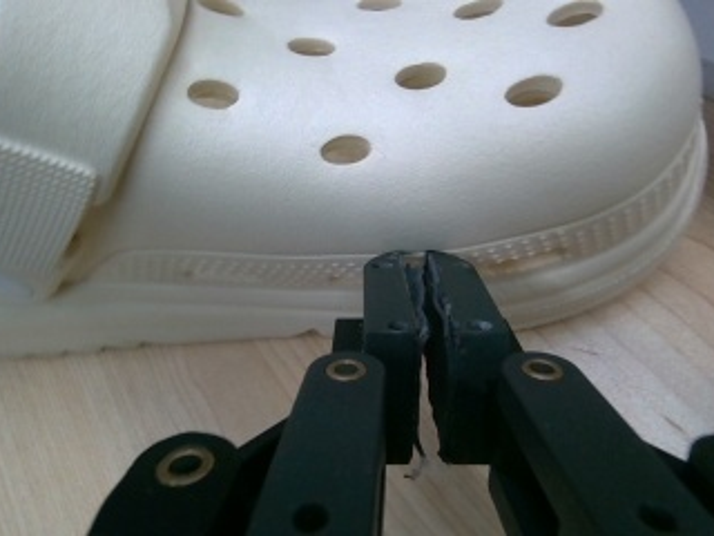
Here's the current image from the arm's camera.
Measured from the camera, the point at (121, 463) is 15 cm away.
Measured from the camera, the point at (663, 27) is 10 cm away.
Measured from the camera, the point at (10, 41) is 9 cm away.
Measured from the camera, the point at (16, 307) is 14 cm away.
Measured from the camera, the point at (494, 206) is 9 cm away.
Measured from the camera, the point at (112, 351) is 17 cm away.
